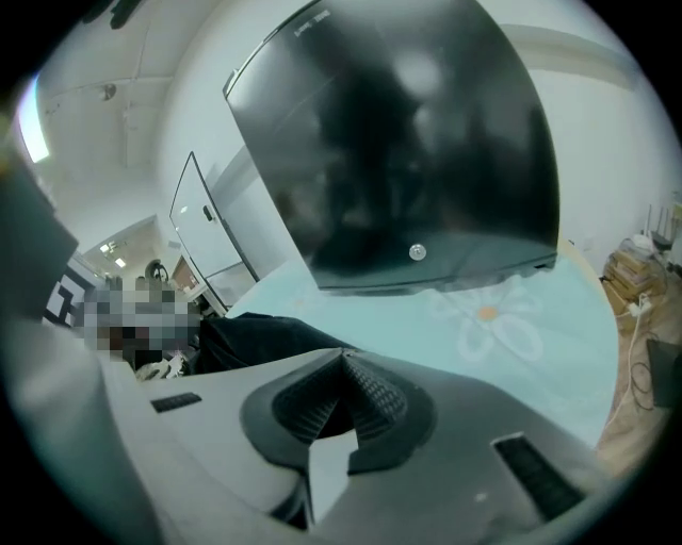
Say which is nearer to the lens: point (274, 199) or point (359, 295). Answer in JSON.
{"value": "point (274, 199)"}
Depth estimate for point (261, 205), please. [centimetres] Answer in JSON.
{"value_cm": 108.5}
Range to point (220, 186), in centimetres? Answer in JSON.
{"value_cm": 105.1}
Check whether point (293, 302) lies at a greater depth than point (344, 250). Answer in JSON.
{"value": true}
Range to point (260, 185), in centimetres? Answer in JSON.
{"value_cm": 99.3}
how far is it point (344, 250) to point (274, 199)
[centimetres] Answer in JSON.
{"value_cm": 15.1}
